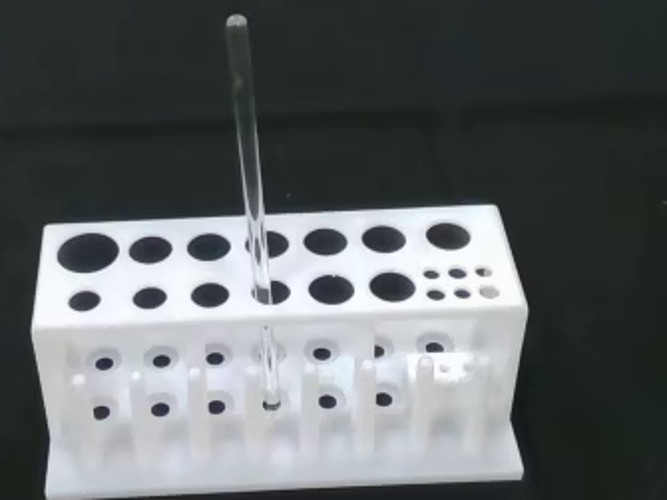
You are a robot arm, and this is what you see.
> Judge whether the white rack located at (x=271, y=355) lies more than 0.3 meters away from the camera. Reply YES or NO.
YES.
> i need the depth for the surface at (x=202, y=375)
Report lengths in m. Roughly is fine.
0.57 meters.
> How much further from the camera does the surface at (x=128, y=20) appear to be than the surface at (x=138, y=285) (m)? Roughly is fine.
0.32 meters.
